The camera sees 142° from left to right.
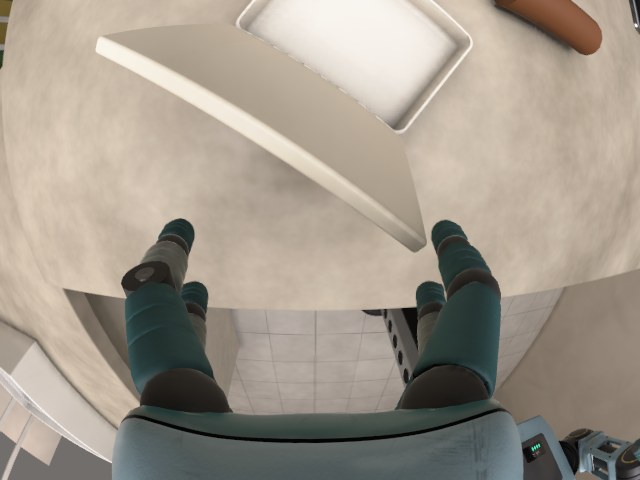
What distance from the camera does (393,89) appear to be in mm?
191

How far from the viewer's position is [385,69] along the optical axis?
7.19 inches

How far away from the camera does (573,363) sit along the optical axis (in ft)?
4.218

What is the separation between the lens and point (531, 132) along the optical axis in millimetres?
205

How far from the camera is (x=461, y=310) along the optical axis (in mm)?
58

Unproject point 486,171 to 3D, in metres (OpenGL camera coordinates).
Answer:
(0.175, 0.072, -0.227)

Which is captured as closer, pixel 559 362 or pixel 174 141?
pixel 174 141

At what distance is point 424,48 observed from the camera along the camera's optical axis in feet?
0.564

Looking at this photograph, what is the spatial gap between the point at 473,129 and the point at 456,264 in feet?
0.657

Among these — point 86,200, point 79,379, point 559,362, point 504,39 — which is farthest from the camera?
point 559,362

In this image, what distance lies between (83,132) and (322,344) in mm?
1678

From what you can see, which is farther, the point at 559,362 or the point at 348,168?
the point at 559,362

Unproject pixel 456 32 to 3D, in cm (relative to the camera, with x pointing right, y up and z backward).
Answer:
(11.7, 17.7, -14.9)

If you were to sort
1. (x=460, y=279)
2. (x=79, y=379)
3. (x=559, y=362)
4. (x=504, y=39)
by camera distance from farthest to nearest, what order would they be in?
(x=559, y=362) → (x=79, y=379) → (x=504, y=39) → (x=460, y=279)

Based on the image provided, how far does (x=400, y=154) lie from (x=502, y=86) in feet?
0.578

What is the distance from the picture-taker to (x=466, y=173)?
0.228 metres

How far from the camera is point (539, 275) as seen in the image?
29.7 centimetres

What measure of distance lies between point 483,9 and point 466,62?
2.88 inches

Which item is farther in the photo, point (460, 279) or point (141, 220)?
point (141, 220)

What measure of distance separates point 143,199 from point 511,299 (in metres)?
2.165

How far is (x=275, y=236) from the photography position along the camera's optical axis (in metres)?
0.254

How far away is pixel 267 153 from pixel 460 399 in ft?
0.727

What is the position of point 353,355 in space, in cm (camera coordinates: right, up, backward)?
(23.6, -81.5, -169.5)
